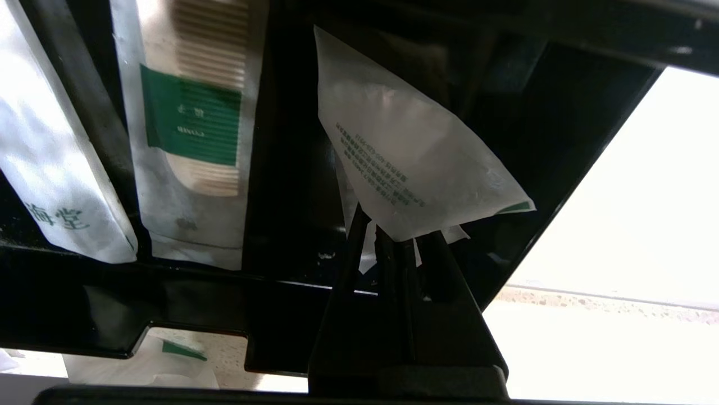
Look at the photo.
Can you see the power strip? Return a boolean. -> false
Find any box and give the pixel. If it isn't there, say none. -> (185, 304)
